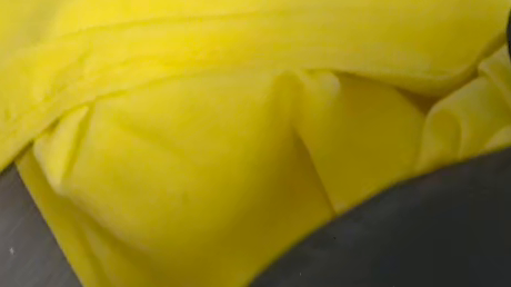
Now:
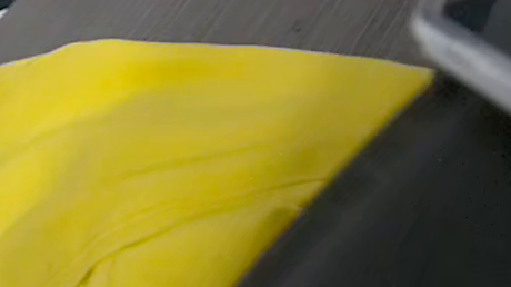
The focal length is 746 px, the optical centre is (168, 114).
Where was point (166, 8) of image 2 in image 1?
out of view
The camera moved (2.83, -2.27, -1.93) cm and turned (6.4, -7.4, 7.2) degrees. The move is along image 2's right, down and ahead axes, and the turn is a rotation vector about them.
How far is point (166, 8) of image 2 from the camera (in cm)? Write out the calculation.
Same point in image 1: out of view, so can't triangulate
Depth by eye ≈ 48.2 cm
